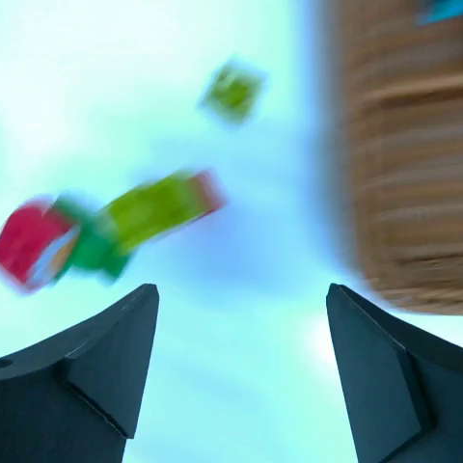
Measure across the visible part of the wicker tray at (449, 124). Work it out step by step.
Real size ≈ 17.9 cm
Opposite edges: (445, 21), (445, 313)
Size in pixels = 313 - 21 = 292 px
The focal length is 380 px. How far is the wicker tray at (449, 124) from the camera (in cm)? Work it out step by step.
Distance = focal length * real size / size in pixels = 380 * 17.9 / 292 = 23.3 cm
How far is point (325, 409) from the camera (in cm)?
30.3
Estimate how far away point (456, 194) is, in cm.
24.9
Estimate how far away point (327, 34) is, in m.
0.257
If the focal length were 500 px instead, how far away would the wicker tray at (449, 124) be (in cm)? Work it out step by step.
Distance = focal length * real size / size in pixels = 500 * 17.9 / 292 = 30.7 cm
